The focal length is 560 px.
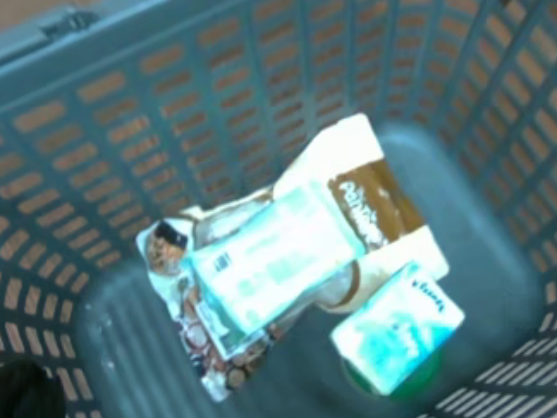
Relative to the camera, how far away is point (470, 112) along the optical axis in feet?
1.431

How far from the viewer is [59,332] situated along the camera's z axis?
44.3 centimetres

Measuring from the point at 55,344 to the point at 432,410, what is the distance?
290mm

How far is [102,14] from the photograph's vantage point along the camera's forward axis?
11.17 inches

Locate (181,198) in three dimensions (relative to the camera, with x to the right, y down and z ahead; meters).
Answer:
(-0.076, -0.008, 0.452)

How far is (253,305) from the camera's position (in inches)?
16.61

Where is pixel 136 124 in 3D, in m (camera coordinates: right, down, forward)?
(-0.087, -0.053, 0.354)

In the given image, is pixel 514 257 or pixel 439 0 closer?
pixel 439 0

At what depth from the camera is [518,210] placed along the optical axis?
441mm

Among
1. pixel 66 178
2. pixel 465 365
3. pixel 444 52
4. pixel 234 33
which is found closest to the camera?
pixel 234 33

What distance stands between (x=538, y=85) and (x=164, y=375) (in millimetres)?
356

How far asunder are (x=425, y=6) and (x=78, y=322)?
0.364 m

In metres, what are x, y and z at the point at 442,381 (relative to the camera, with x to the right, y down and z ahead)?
(0.132, 0.137, 0.440)

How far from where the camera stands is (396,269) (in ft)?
1.489

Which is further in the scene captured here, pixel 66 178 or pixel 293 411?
pixel 293 411

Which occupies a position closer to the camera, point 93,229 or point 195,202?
point 93,229

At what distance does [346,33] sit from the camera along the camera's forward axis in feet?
1.236

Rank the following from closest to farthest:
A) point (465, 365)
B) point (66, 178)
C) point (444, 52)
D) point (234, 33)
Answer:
point (234, 33) → point (66, 178) → point (444, 52) → point (465, 365)

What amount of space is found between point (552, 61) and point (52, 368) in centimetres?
39.3

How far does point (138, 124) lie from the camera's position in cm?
35.5

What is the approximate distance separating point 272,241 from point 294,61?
0.452 ft

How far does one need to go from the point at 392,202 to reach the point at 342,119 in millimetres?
82

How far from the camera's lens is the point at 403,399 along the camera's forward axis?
437 mm
